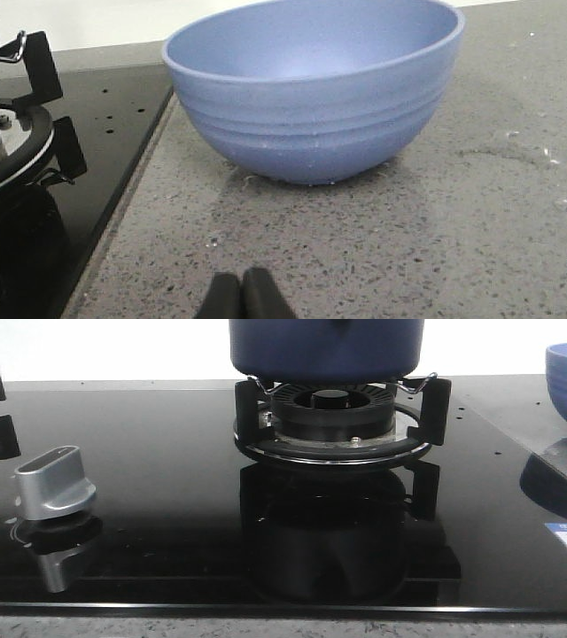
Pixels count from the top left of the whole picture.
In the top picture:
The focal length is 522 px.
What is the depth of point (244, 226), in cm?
25.3
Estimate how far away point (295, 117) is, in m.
0.216
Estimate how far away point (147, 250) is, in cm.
24.5
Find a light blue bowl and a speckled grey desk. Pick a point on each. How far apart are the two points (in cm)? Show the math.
Light blue bowl: at (316, 81), depth ≈ 20.4 cm
Speckled grey desk: at (432, 275), depth ≈ 20.8 cm
Difference in the image plane ≈ 8.9 cm
Depth difference = 20.8 − 20.4 = 0.4 cm
Total distance = √(difference in the image plane² + depth difference²) = √(8.9² + 0.4²) = 8.9 cm
